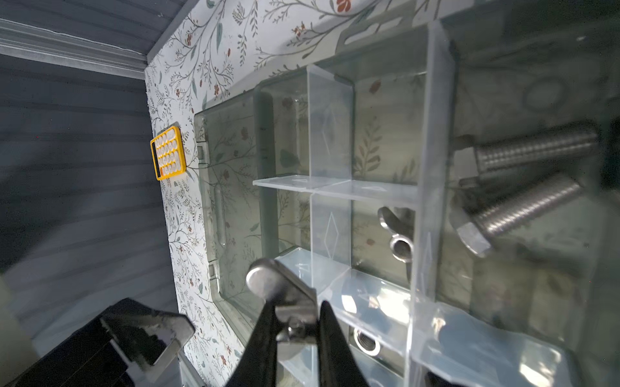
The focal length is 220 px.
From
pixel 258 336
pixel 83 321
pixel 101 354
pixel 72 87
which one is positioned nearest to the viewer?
pixel 258 336

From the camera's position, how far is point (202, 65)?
326mm

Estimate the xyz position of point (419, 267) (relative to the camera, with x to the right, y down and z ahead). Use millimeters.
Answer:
(59, 36, 107)

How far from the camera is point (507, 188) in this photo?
0.390ft

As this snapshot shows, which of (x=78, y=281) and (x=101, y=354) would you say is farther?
(x=78, y=281)

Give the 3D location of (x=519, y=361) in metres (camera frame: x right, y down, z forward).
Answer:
(0.108, 0.079, 0.107)

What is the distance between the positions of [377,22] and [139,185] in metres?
0.671

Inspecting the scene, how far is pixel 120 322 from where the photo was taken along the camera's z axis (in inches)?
6.59

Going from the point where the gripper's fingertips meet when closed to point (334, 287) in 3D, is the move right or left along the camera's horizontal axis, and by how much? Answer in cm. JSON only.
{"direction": "right", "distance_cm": 2.8}

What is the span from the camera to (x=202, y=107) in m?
0.344

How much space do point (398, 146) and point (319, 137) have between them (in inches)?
2.33

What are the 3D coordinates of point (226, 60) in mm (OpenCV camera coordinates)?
(-95, -158, 284)

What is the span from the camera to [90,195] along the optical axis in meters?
0.516

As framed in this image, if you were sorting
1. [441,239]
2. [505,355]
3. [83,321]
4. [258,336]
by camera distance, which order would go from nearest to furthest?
1. [258,336]
2. [505,355]
3. [441,239]
4. [83,321]

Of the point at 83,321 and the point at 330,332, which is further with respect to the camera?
the point at 83,321

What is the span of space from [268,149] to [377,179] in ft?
0.311

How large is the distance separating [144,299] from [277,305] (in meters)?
0.718

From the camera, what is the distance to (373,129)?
0.166 meters

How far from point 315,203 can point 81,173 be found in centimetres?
63.0

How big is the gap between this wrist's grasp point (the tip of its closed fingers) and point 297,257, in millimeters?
119

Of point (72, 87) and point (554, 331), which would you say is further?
point (72, 87)

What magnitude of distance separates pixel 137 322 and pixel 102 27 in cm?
55.2

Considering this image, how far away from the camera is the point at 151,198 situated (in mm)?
608

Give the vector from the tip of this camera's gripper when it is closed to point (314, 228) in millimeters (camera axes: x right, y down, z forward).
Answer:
(11, -26, 50)

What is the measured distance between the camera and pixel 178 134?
0.415 m

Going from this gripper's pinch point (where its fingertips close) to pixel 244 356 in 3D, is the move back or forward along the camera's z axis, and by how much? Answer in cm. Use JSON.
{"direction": "back", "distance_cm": 3.1}

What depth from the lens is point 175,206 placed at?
49.6cm
